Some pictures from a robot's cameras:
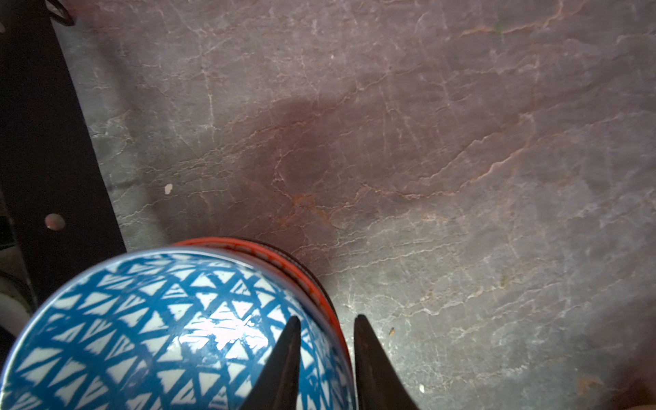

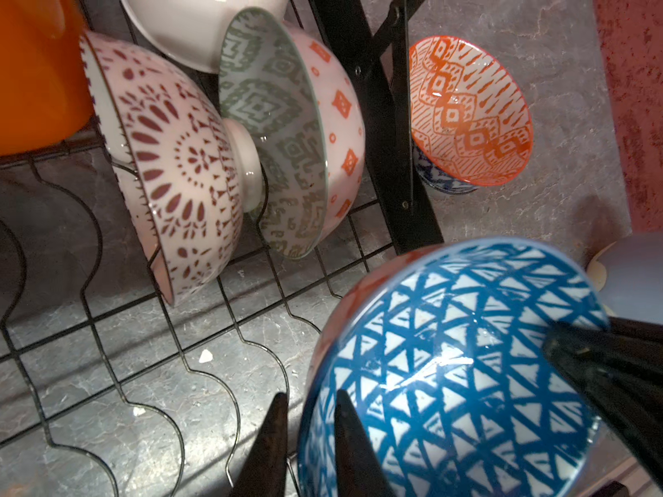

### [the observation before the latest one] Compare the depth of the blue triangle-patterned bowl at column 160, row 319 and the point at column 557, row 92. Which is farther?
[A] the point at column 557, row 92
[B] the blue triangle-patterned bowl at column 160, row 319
[A]

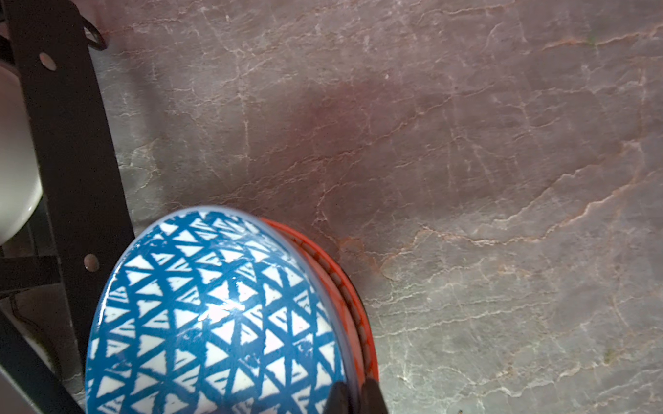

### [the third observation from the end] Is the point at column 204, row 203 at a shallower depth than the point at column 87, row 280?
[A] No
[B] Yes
[A]

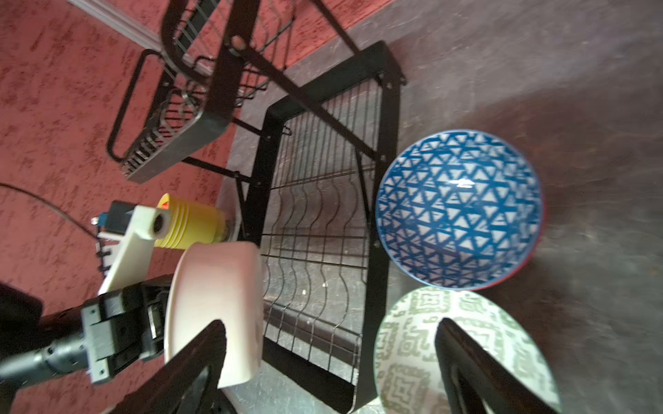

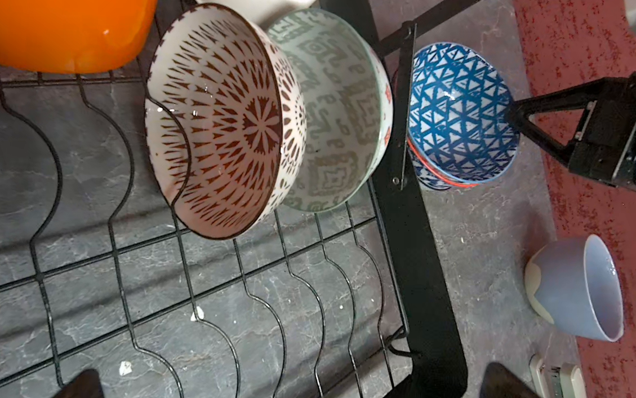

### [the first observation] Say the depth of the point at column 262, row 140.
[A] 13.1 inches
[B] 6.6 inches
[B]

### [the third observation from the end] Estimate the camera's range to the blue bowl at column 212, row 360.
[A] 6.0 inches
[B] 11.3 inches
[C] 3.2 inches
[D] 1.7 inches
[A]

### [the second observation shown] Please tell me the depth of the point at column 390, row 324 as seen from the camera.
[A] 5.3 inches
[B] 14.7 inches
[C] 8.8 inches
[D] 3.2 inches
[A]

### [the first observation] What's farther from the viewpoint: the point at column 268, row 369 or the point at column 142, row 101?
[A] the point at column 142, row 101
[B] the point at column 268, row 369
[A]

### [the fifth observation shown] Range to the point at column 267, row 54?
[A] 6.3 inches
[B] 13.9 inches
[A]

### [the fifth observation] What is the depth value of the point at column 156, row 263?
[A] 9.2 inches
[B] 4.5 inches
[A]

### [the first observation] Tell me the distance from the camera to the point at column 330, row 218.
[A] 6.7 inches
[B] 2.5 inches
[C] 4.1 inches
[A]

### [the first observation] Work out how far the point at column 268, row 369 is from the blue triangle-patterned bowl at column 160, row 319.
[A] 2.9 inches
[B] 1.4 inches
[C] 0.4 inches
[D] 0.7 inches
[A]

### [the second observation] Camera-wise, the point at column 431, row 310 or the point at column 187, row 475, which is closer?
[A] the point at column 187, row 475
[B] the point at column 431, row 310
[B]

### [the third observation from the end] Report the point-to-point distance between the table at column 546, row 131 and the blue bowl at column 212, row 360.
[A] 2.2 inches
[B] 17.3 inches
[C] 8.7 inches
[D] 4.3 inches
[C]

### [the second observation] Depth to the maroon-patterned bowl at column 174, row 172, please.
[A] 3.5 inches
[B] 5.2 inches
[A]

